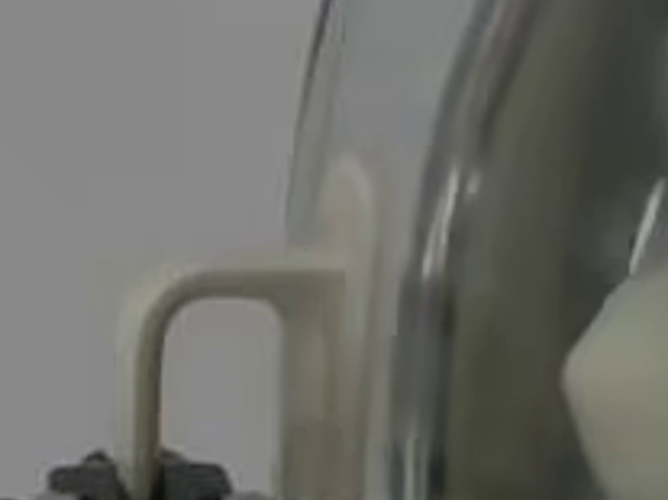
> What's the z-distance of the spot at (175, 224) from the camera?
0.554 m
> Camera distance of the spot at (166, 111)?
0.549 m
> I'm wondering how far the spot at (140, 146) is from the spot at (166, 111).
0.023 m
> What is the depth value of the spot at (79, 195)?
0.542 m
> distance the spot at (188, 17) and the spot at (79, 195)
0.109 m
